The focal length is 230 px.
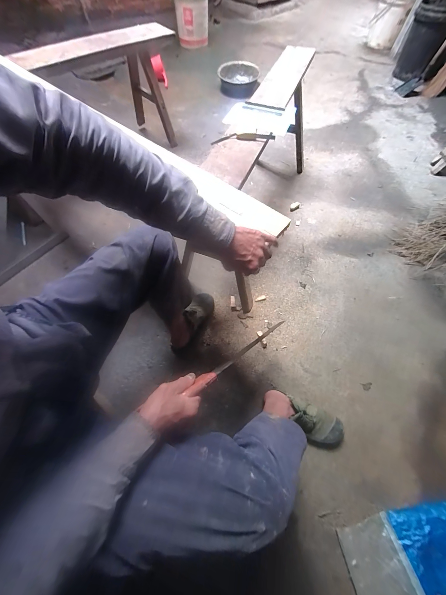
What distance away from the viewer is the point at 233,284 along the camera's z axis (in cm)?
100.9

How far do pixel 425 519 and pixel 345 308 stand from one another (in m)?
0.635

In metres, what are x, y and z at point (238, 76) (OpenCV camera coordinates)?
(0.124, -1.739, 1.830)

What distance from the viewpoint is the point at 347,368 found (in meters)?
0.830

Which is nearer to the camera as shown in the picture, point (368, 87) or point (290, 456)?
point (290, 456)

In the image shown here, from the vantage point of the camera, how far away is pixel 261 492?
0.320m

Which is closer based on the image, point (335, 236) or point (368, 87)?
point (335, 236)

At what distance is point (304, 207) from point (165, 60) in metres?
2.036

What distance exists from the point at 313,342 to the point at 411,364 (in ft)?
1.087

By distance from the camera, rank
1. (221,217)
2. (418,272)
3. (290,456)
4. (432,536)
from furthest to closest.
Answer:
(418,272) > (432,536) > (290,456) > (221,217)

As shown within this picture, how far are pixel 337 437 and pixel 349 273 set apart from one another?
642mm

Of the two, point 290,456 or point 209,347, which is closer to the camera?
point 290,456

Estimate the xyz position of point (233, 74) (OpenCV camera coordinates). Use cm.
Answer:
(8.5, -176.8, 184.4)

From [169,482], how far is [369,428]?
702mm

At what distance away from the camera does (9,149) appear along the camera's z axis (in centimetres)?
22.0

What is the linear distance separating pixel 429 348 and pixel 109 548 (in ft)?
3.436

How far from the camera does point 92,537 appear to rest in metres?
0.279

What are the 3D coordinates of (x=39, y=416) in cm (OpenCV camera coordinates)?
(-24.8, 16.0, 31.3)

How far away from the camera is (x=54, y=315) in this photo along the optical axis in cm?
42.5

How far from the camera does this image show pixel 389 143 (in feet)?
4.699

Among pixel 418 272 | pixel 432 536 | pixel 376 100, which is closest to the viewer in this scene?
pixel 432 536

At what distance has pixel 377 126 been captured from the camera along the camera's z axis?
151.3 cm

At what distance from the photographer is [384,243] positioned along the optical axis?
1.075 meters
